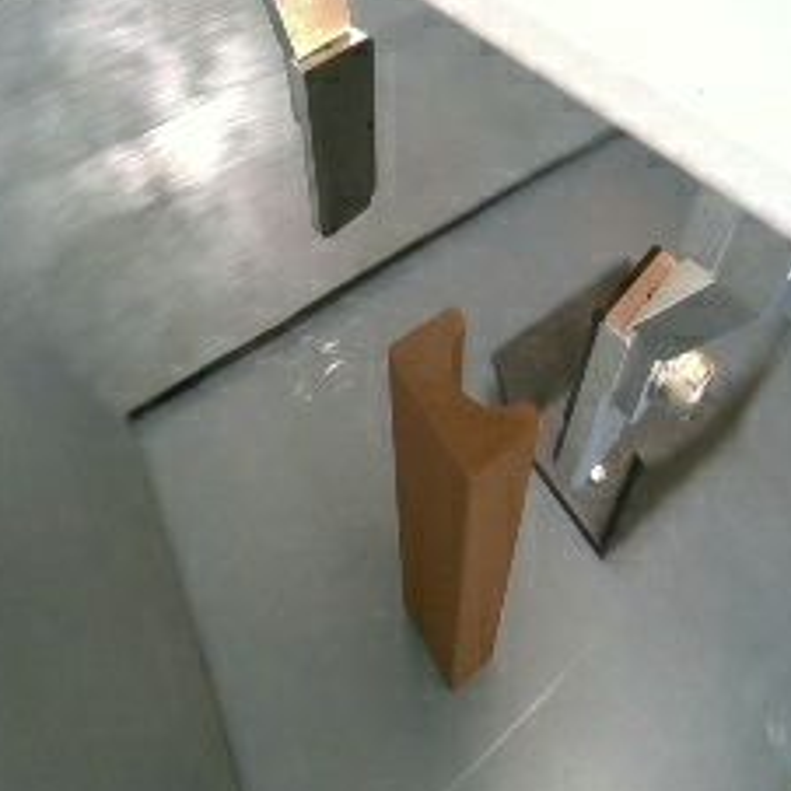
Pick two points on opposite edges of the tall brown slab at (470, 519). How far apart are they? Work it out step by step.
Real size ≈ 14.6 cm
Endpoints: (458, 312), (479, 665)
Size in pixels = √((479 − 458)² + (665 − 312)²) = 354 px
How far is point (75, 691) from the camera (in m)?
0.228
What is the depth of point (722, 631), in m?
0.291
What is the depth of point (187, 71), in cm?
36.0
